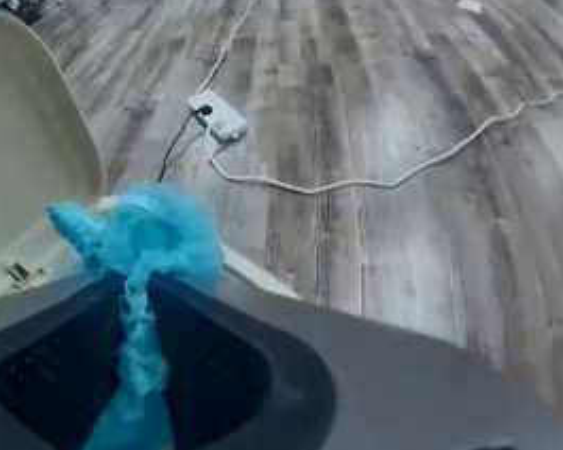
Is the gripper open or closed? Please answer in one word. Closed
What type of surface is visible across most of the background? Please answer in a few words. A wood-look plank floor
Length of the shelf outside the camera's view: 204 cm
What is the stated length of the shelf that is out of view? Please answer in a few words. 204 cm
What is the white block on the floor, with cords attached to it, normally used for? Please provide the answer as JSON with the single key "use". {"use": "supplying electrical power to plugged-in devices"}
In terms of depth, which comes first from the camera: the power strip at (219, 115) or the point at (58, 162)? the point at (58, 162)
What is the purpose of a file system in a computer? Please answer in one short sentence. A file system organises how data is stored and retrieved on a storage device.
